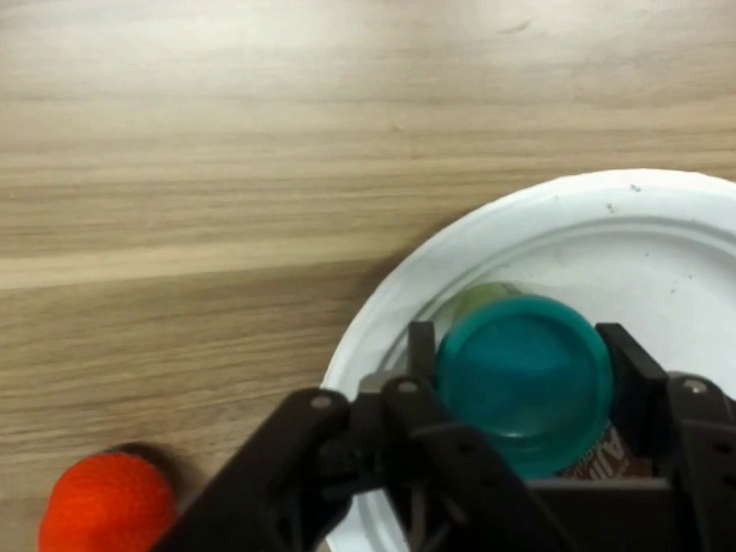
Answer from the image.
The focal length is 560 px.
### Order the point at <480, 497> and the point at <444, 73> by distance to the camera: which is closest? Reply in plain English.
It looks like the point at <480, 497> is nearer.

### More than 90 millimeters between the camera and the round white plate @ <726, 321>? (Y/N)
Y

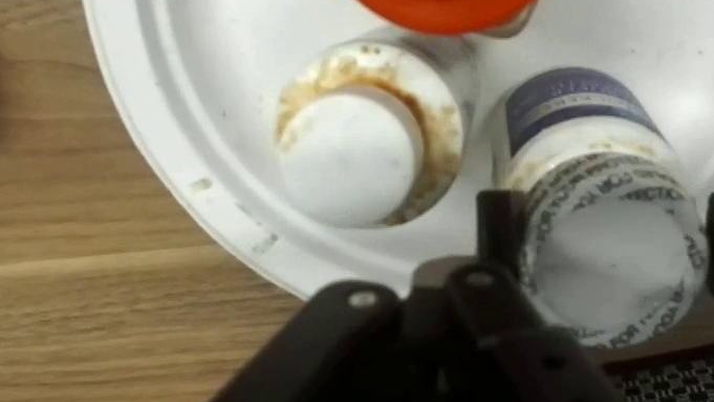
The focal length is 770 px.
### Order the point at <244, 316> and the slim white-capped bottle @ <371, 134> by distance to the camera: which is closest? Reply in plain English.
It looks like the slim white-capped bottle @ <371, 134> is nearer.

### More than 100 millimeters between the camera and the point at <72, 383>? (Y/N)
Y

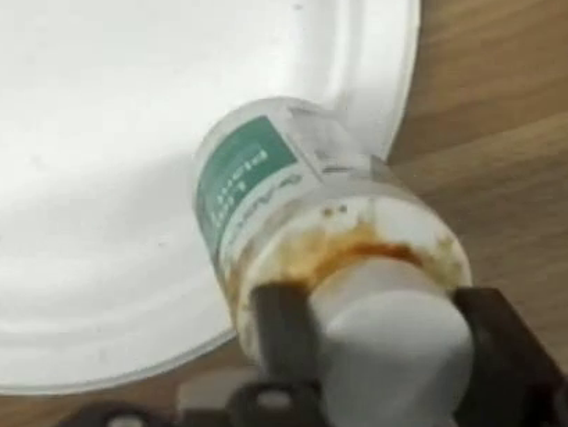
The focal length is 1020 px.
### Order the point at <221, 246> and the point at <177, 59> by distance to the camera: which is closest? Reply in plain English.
It looks like the point at <221, 246> is nearer.

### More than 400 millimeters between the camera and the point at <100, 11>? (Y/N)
N

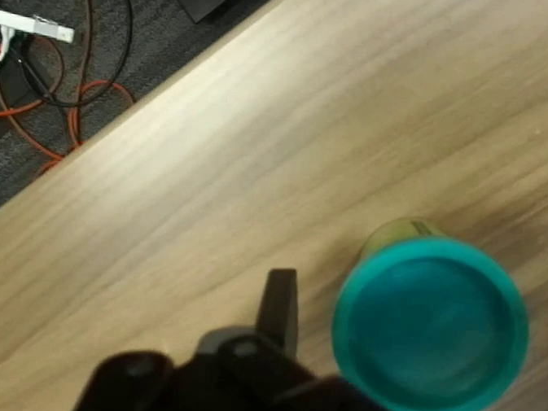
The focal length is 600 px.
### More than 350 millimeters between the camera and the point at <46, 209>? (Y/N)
N

